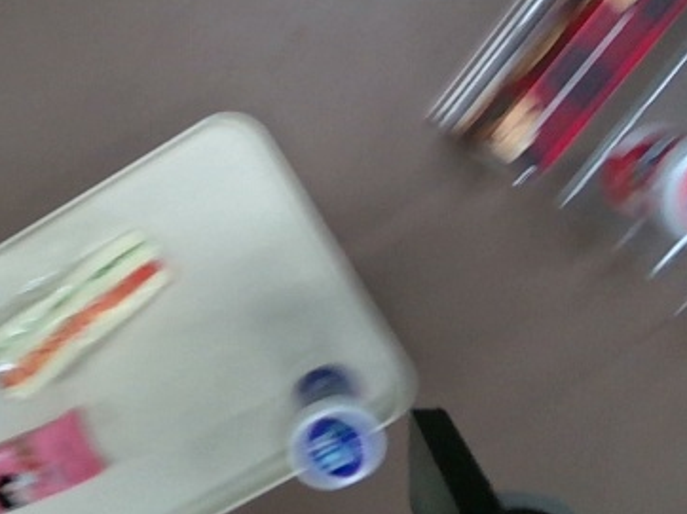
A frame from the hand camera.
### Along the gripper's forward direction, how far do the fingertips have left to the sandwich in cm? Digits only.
37.7

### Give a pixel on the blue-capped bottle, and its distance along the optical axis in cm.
(336, 440), 47.6 cm

